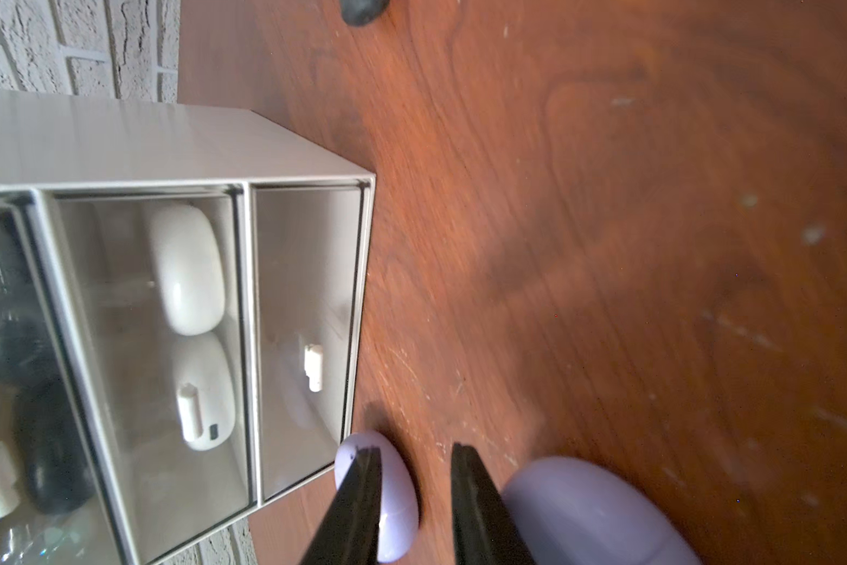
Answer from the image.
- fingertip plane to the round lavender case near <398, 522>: 2.0 centimetres
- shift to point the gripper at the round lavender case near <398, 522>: left by 0.9 centimetres and down by 5.6 centimetres
